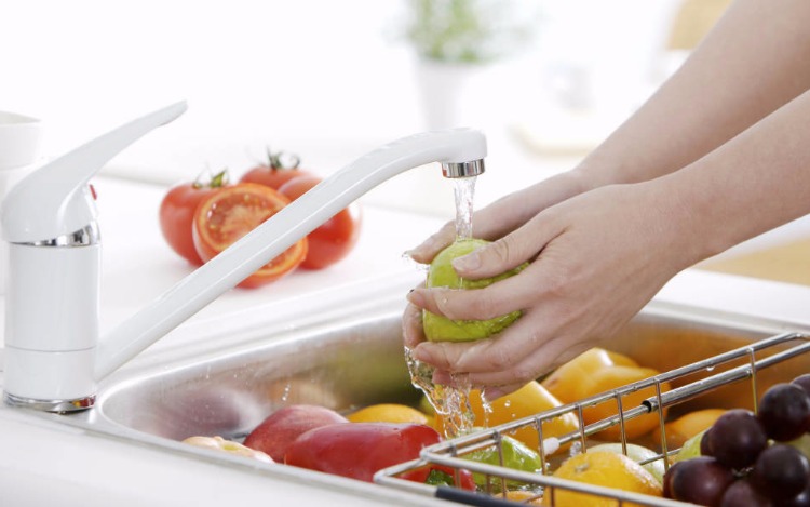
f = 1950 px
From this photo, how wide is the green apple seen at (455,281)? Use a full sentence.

The estimated width of the green apple seen at (455,281) is 2.4 inches.

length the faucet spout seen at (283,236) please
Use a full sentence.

A ruler laid along the faucet spout seen at (283,236) would read about 8.7 inches.

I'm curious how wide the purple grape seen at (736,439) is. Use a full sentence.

The purple grape seen at (736,439) has a width of 1.0 inches.

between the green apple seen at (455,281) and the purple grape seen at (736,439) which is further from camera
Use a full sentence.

Of the pair the green apple seen at (455,281) and the purple grape seen at (736,439), the one farther out is the green apple.

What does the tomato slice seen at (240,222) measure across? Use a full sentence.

Side to side, the width of the tomato slice seen at (240,222) is about 2.7 inches.

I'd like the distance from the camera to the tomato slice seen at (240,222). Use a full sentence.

The range from the camera to the tomato slice seen at (240,222) is 54.1 inches.

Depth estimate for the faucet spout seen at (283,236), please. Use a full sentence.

In this image, the depth of the faucet spout seen at (283,236) is roughly 39.0 inches.

